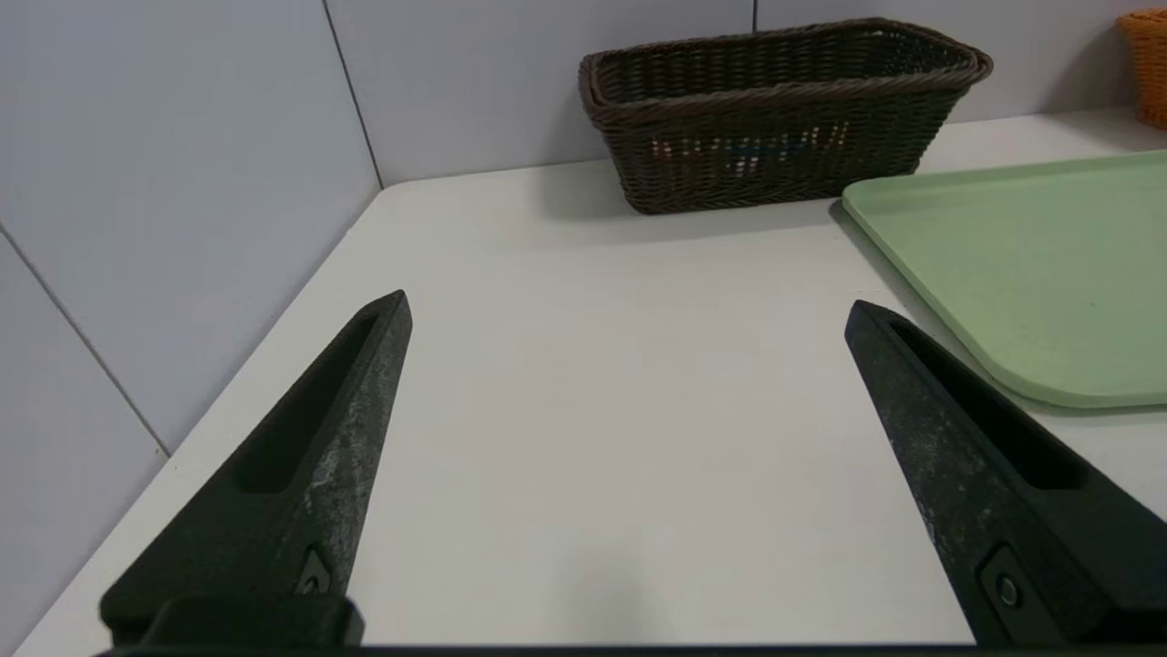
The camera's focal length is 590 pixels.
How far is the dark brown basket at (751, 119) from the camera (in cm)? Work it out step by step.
Real size ≈ 25.5 cm
Edges: (603, 136), (963, 94)
Size in the image = sqrt((963 - 603)^2 + (136 - 94)^2) = 362 px
Distance = focal length * real size / size in the image = 590 * 25.5 / 362 = 41.6 cm
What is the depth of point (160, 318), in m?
0.321
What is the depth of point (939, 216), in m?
0.430
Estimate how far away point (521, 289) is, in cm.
42.0
